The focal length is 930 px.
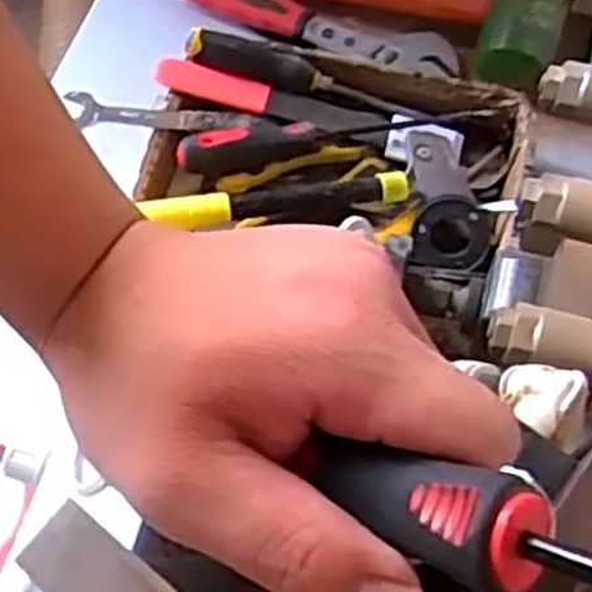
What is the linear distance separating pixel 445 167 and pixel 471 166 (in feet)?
0.140

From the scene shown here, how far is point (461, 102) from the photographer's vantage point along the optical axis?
74.0 cm

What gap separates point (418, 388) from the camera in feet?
0.749

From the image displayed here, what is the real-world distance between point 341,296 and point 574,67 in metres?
0.308

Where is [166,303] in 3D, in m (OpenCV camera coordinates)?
(-0.033, 0.001, 0.240)

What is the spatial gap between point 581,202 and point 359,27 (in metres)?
0.436

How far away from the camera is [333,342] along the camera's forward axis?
0.736ft

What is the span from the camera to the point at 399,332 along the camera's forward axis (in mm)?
233

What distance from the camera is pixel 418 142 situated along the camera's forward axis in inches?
29.12

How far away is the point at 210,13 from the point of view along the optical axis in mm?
849

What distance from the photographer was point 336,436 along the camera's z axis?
0.237 meters

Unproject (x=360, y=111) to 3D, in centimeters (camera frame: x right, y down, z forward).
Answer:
(5.4, -15.4, 75.5)

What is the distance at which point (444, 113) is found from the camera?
0.750 metres

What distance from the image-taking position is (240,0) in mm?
832

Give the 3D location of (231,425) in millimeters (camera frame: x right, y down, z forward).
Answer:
(-16, 30, 226)
